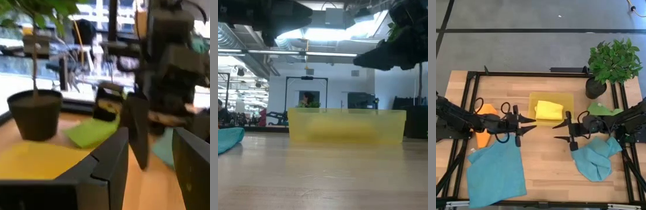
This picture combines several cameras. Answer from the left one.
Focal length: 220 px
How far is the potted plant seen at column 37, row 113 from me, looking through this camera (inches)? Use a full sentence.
In this image, the depth of the potted plant seen at column 37, row 113 is roughly 18.9 in.

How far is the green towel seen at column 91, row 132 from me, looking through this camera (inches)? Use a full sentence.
In this image, the depth of the green towel seen at column 91, row 132 is roughly 20.1 in.

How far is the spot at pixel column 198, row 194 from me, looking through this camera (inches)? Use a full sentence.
In this image, the depth of the spot at pixel column 198, row 194 is roughly 2.9 in.

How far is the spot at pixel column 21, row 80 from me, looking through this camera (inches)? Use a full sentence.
In this image, the depth of the spot at pixel column 21, row 80 is roughly 137.4 in.

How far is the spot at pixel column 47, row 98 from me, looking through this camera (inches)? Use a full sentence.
In this image, the depth of the spot at pixel column 47, row 98 is roughly 20.8 in.

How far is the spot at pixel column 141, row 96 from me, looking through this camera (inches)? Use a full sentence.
In this image, the depth of the spot at pixel column 141, row 96 is roughly 10.0 in.

